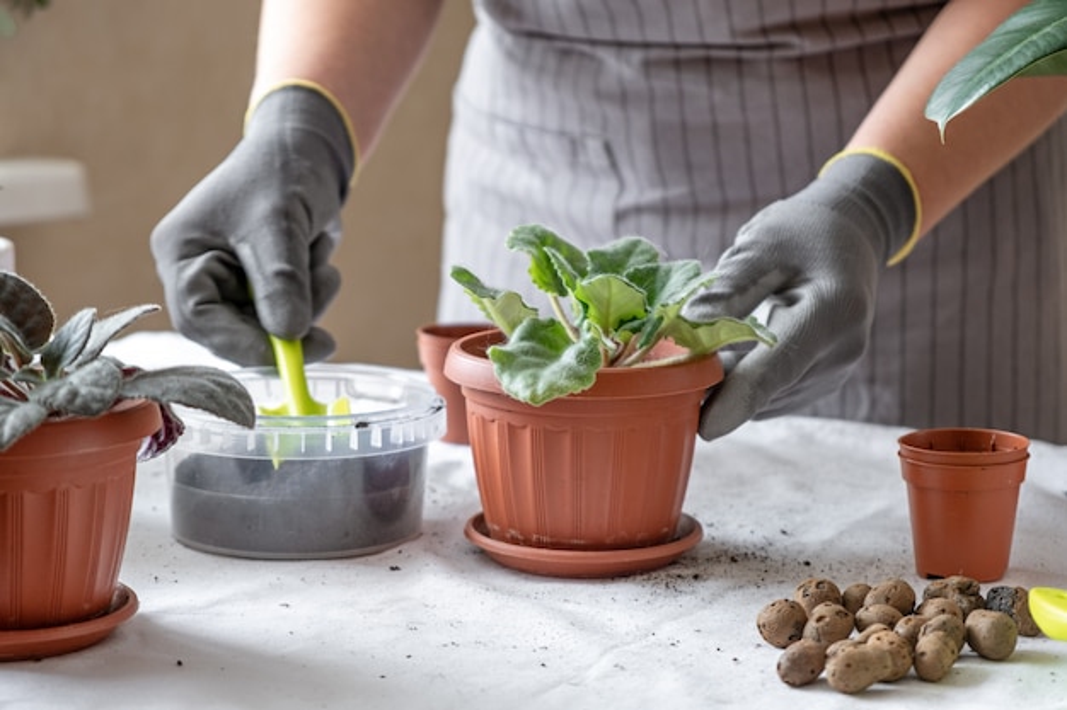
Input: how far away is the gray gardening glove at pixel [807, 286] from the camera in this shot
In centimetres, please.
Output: About 120.8 centimetres.
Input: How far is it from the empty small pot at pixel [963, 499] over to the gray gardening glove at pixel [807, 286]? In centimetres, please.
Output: About 16.0 centimetres.
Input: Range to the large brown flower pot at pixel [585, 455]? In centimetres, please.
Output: About 110.6 centimetres.
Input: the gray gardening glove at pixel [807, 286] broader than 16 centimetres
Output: No.
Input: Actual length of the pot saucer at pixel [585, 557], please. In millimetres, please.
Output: About 114 millimetres.
